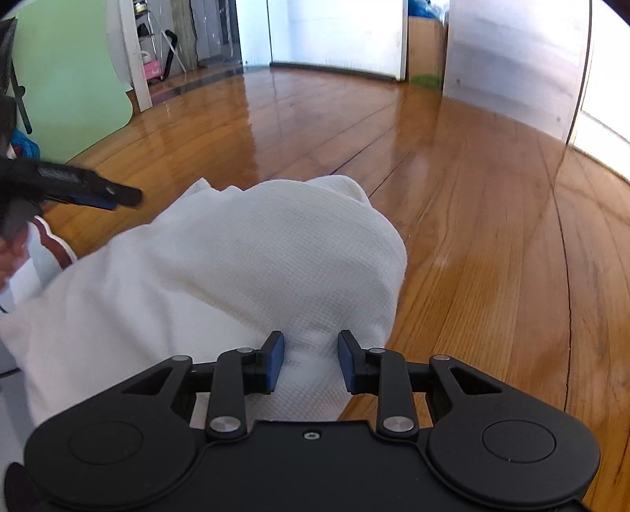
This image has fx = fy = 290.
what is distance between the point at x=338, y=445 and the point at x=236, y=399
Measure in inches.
1.1

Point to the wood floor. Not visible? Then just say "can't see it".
x=472, y=196

